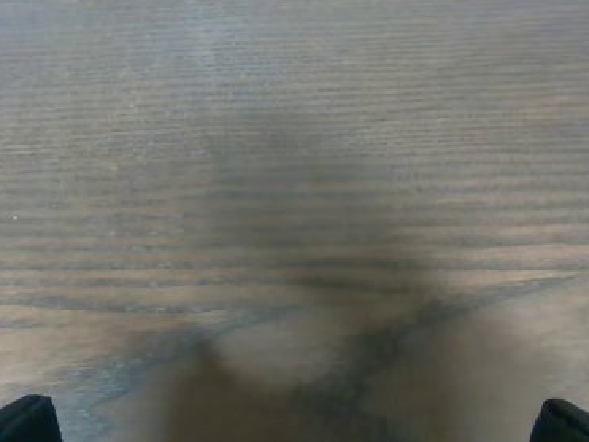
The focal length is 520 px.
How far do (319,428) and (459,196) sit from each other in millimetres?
105

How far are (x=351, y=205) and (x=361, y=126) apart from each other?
0.131ft

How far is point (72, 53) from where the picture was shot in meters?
0.24

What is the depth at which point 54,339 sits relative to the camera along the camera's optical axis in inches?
7.00

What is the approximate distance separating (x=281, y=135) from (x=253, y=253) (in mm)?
56

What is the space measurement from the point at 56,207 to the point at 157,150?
46mm

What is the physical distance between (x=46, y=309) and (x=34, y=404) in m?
0.10

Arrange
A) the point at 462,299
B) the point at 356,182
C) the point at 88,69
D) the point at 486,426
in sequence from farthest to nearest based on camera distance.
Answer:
the point at 88,69 > the point at 356,182 > the point at 462,299 > the point at 486,426

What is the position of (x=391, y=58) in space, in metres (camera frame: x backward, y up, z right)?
(-0.243, 0.075, 0.045)

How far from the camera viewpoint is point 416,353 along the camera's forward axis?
0.579ft

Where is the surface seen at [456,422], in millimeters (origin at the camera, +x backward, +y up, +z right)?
(-166, -66, 53)

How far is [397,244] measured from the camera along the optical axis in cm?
19.7

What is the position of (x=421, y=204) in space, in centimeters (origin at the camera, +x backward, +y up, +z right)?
(-20.5, 0.6, 5.0)

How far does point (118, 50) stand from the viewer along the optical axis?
9.60 inches

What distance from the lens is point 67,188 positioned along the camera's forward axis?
0.21 meters

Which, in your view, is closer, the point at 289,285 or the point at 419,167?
the point at 289,285

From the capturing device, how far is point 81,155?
0.21 metres

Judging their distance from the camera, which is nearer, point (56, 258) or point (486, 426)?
point (486, 426)

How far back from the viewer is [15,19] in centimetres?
25.3

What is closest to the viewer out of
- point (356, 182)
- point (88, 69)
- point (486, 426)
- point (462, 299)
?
point (486, 426)

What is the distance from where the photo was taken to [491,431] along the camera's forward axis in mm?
164

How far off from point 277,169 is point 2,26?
158 mm

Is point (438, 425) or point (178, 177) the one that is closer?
point (438, 425)
